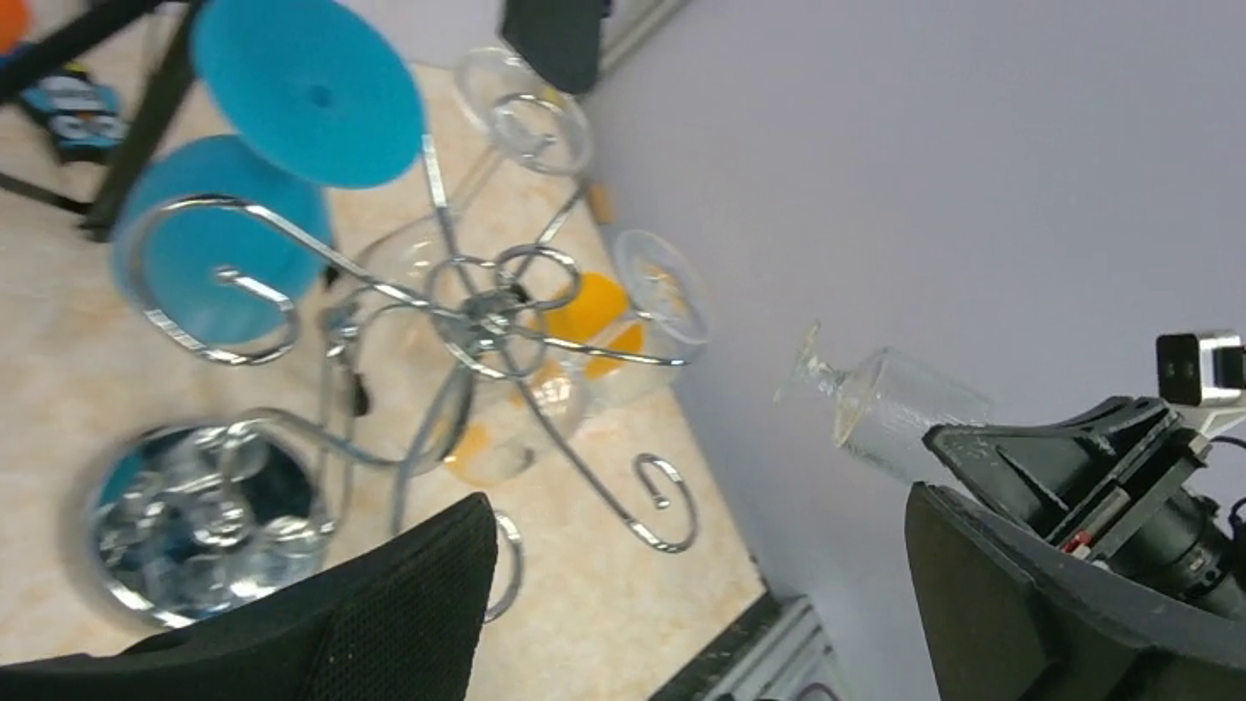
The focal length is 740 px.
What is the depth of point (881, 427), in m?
0.401
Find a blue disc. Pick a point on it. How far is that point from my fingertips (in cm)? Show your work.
Where the fingertips would meet: at (710, 504), depth ≈ 14.9 cm
Blue disc: at (305, 75), depth ≈ 25.4 cm
Forward = object depth − fingertip depth = 25.4 − 14.9 = 10.5 cm
Right of the fingertips ≈ -14.2 cm
Down from the fingertips ≈ -13.6 cm
Total distance = √(forward² + right² + down²) = √(10.5² + (-14.2)² + (-13.6)²) = 22.3 cm
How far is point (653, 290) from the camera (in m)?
0.385
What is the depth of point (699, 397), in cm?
99.3
